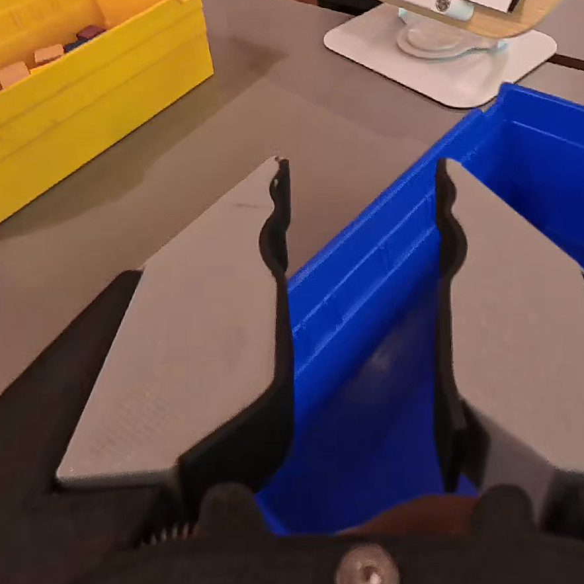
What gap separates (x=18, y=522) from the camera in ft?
0.219

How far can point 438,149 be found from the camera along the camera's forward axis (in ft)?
0.969

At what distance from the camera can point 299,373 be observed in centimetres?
29.1

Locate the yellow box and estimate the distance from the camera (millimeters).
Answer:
(60, 127), 468 millimeters

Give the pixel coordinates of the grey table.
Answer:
[5,299]

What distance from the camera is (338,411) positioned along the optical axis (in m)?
0.326
